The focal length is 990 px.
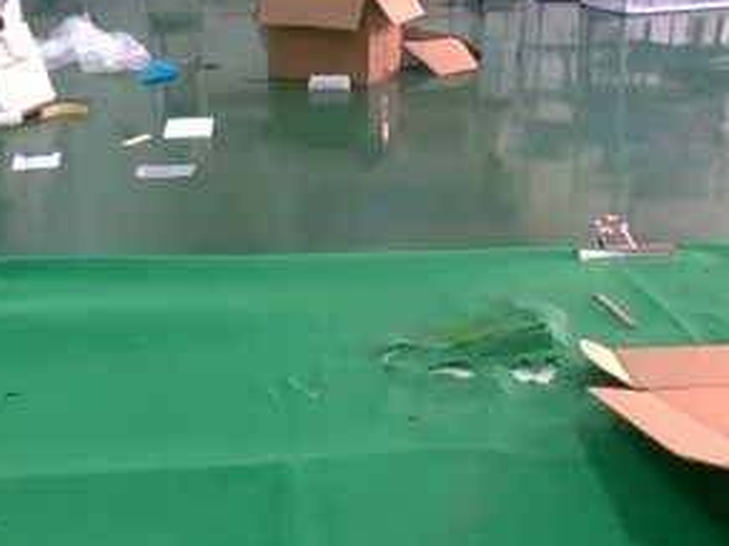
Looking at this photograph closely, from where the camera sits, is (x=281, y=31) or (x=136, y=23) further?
(x=136, y=23)

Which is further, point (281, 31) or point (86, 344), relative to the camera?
point (281, 31)

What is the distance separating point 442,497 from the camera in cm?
48.6

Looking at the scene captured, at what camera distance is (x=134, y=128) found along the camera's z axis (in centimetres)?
357.9

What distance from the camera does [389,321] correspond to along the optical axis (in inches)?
26.43

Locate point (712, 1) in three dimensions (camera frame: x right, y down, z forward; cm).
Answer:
(176.2, -137.5, 517.9)

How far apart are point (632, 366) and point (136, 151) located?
9.717 ft

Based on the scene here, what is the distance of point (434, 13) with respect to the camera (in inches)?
202.35

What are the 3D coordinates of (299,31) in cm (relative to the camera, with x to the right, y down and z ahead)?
(-26.8, -97.6, 403.5)

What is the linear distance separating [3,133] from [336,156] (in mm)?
1235

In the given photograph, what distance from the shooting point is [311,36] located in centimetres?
401.0

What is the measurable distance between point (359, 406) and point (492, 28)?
453.7 cm

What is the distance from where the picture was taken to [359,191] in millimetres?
3061

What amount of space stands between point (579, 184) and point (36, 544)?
9.308 feet

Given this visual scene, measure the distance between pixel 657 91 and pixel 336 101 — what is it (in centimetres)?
127.6

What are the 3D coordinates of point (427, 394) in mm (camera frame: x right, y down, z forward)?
(36, 72, 579)

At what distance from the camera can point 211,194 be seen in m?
3.033

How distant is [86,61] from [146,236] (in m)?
1.825

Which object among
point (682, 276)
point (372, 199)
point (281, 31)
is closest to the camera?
point (682, 276)

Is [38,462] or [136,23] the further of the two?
[136,23]

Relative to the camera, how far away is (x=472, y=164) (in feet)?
10.710

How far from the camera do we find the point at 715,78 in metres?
4.140

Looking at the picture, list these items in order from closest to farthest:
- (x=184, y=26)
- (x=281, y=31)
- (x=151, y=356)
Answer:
(x=151, y=356), (x=281, y=31), (x=184, y=26)
